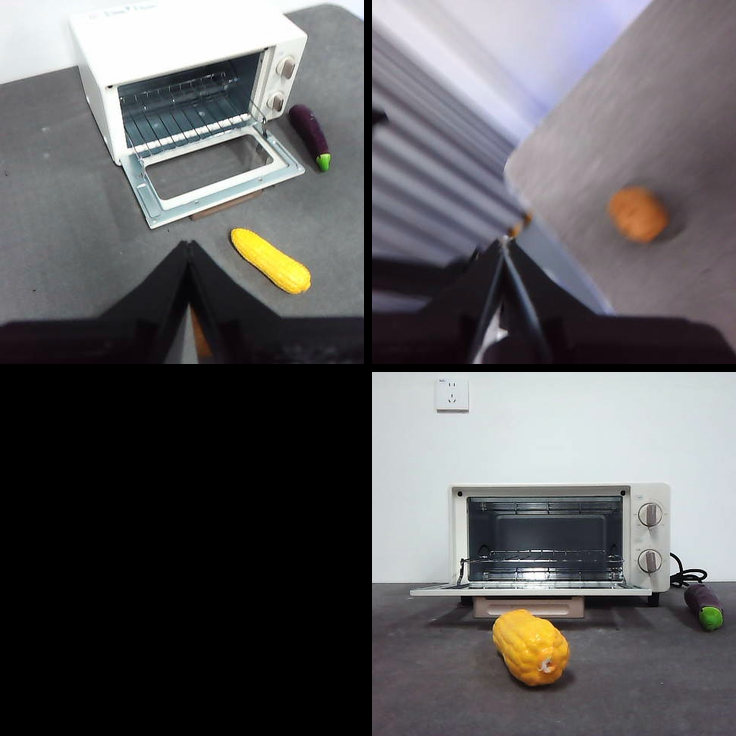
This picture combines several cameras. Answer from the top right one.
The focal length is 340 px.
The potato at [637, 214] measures eight centimetres across.
